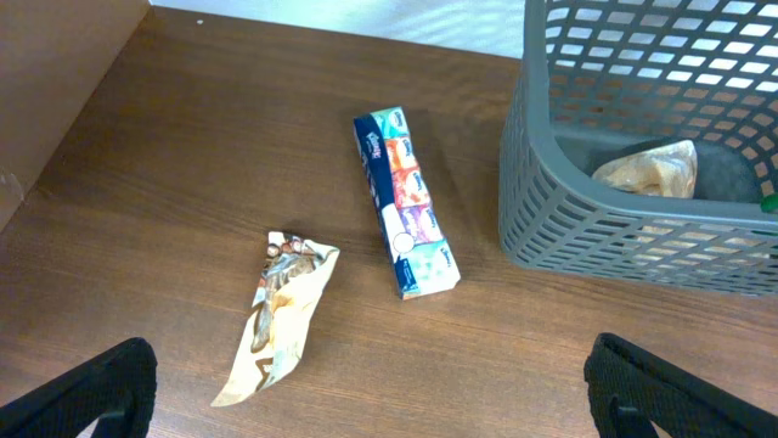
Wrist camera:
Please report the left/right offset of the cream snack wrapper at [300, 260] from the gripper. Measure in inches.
Left: 4.3 in.
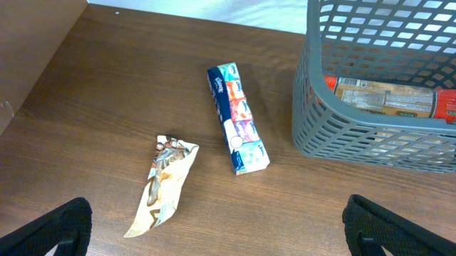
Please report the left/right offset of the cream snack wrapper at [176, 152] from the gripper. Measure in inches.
Left: 4.3 in.
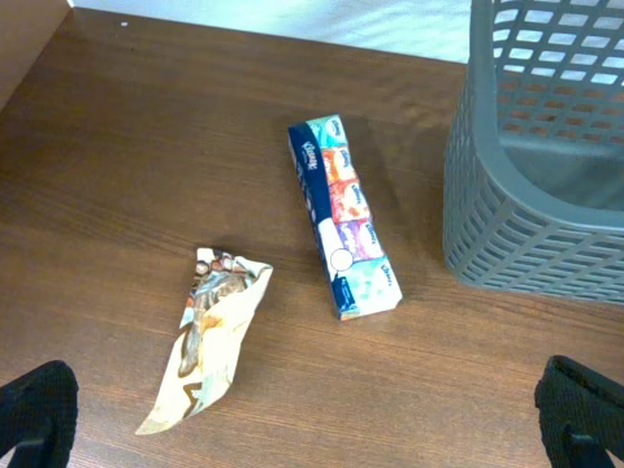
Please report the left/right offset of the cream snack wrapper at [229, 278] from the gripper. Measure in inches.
Left: 4.4 in.
